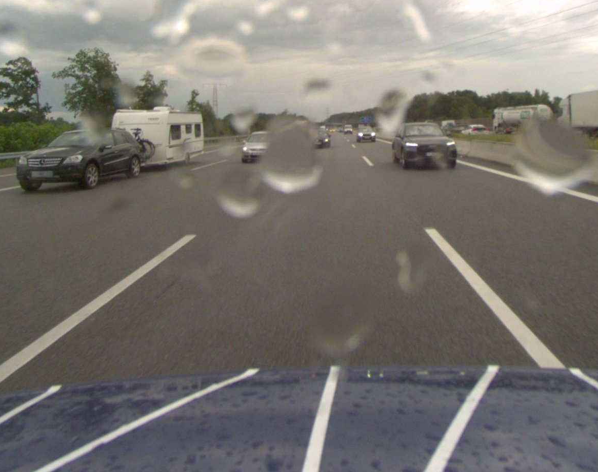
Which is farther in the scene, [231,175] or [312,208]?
[231,175]

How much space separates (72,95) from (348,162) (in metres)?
53.2

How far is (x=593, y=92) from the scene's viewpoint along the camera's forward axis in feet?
109

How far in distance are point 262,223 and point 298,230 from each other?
1052 mm

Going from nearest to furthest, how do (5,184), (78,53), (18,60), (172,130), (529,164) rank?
(529,164) → (5,184) → (172,130) → (18,60) → (78,53)

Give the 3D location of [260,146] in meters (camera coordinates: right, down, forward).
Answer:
(-1.78, -4.29, 22.01)

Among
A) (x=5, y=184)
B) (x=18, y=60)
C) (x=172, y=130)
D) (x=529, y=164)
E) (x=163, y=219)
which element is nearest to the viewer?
(x=163, y=219)

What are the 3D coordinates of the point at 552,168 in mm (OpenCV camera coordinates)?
(7381, -1921, 12883)

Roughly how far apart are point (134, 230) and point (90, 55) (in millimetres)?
63925

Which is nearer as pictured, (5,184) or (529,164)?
(529,164)

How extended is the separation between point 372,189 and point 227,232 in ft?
17.7

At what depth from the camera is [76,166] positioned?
1335cm

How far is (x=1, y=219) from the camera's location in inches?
404

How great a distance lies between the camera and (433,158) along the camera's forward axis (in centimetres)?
1851

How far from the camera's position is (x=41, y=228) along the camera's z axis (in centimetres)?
909

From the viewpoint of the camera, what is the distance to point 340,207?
31.9 feet

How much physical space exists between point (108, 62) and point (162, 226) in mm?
55031

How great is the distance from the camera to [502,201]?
962cm

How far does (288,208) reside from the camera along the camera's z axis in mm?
9869

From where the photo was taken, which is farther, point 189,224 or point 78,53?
point 78,53

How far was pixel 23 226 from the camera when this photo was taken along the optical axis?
9392mm

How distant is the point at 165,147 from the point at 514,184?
13234mm

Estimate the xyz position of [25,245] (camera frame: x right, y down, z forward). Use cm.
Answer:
(-413, 7, 769)
